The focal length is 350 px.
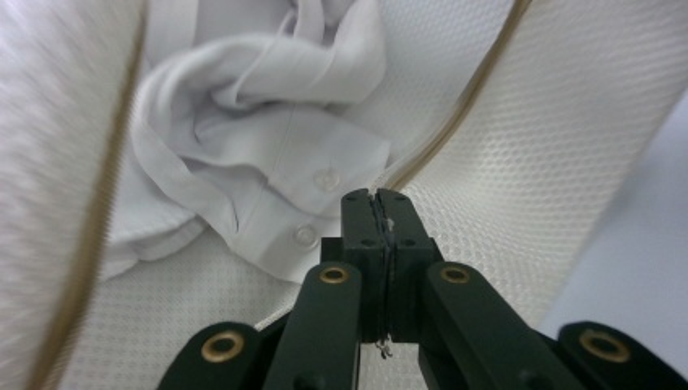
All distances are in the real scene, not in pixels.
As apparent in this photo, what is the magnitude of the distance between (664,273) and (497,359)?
155 millimetres

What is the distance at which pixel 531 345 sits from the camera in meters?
0.056

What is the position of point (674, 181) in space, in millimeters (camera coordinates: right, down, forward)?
(171, -7, 181)

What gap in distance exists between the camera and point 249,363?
0.056 metres

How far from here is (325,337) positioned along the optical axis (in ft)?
0.191

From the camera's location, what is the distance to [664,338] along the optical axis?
0.140 m

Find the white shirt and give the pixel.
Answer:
[260,153]

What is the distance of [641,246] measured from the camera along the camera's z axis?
0.528ft

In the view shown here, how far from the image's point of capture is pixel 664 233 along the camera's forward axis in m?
0.165

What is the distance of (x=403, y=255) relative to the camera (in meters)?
0.082

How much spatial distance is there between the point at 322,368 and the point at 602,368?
4.4 cm

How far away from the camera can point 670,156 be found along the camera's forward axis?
0.189 meters

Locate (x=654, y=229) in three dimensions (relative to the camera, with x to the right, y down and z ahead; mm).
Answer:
(147, 16, 165)
